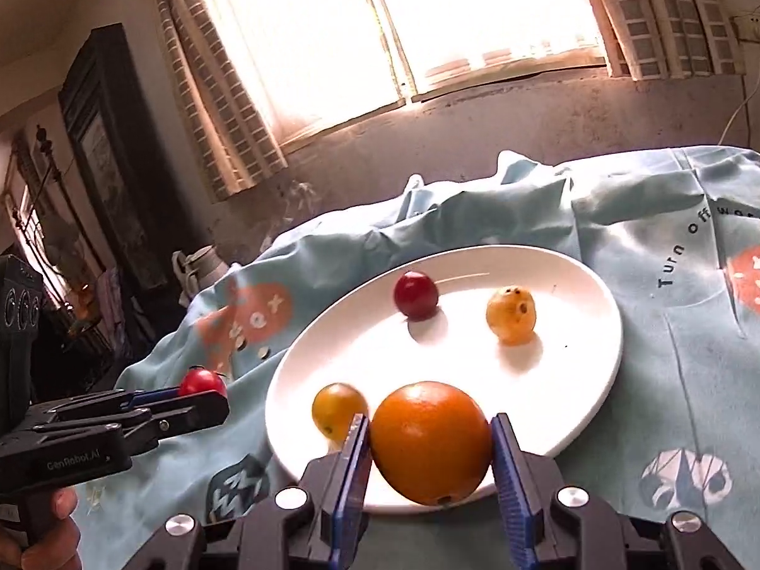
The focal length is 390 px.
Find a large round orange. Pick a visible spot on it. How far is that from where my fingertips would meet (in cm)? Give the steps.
Where the fingertips would meet: at (437, 433), depth ≈ 12.9 cm
Large round orange: at (430, 434), depth ≈ 10.3 cm
Forward = object depth - fingertip depth = 10.3 - 12.9 = -2.6 cm
Right of the fingertips ≈ -0.2 cm
Down from the fingertips ≈ -0.7 cm
Straight-line distance = √(forward² + right² + down²) = √((-2.6)² + (-0.2)² + (-0.7)²) = 2.7 cm
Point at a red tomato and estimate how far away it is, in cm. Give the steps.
Pixel: (415, 295)
Opposite edges: (399, 278), (434, 313)
Size in pixels = √((434 - 399)² + (313 - 278)²) = 49 px
Real size ≈ 4.3 cm
Distance = focal length × real size / size in pixels = 390 × 4.3 / 49 = 34.2 cm
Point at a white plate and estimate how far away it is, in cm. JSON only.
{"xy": [549, 383], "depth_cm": 23.5}
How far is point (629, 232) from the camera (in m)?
0.31
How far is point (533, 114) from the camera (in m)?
0.89
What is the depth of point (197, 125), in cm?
90.5
